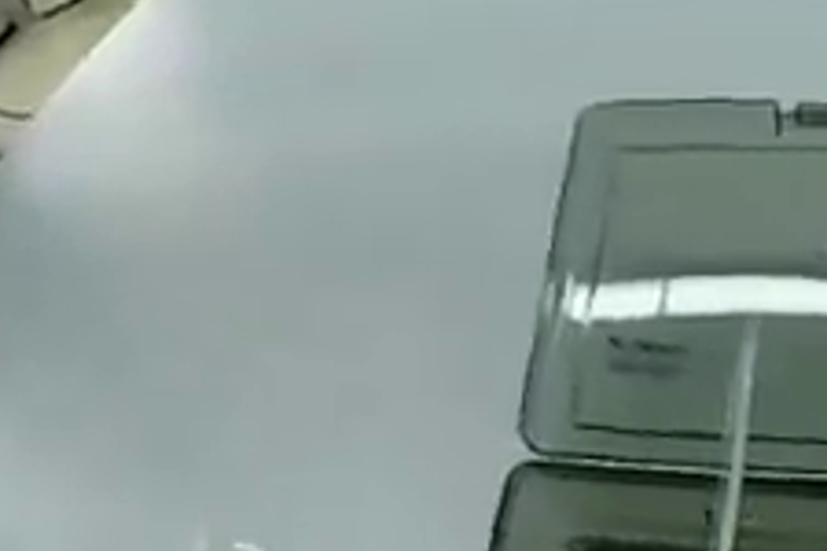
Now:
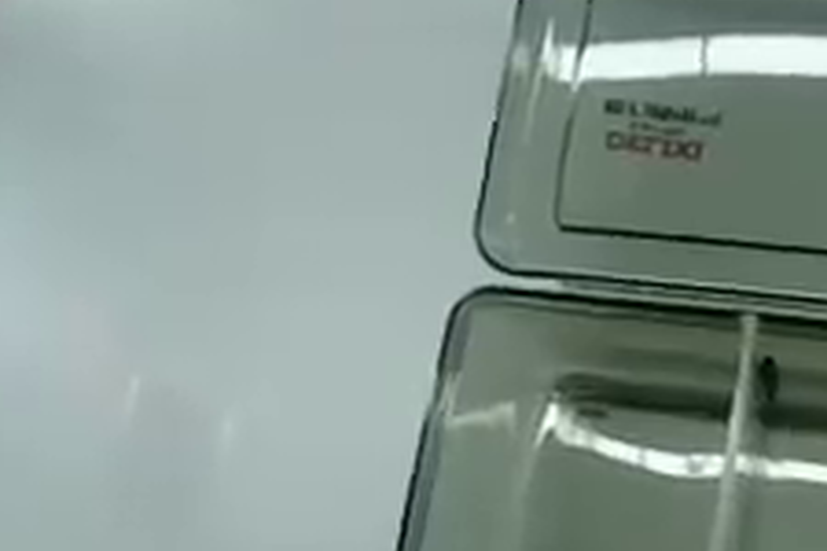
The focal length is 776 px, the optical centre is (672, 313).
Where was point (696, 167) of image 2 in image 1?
[673, 384]
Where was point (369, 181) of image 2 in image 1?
[408, 393]
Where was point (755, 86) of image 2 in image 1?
[714, 323]
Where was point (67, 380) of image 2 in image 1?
[122, 534]
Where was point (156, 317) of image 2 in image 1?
[214, 489]
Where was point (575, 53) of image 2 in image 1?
[587, 297]
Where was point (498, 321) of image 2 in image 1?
[536, 490]
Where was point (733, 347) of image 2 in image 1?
[703, 504]
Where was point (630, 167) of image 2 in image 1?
[626, 384]
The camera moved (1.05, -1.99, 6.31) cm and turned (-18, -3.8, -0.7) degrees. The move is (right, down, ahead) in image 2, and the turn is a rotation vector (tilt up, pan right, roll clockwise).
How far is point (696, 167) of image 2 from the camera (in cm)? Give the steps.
Match in image 1: (673, 384)
Lens distortion: small
With the camera's turn undone = (673, 384) rotated by (18, 3.8, 0.7) degrees = (726, 137)
Parallax in x = 726 - 696 = 30 px
Pixels from centre = 726 - 672 = 54 px
Depth = (focal length * move right - pixels from centre * move ahead) / parallax = (776 * 1.05 - 54 * 6.31) / 30 = (814.8 - 340.74) / 30 = 474.06 / 30 = 15.8 cm
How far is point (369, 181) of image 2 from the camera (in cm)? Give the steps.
Match in image 1: (408, 393)
Lens distortion: too large to triangulate
Depth by eye ~ 21.6 cm
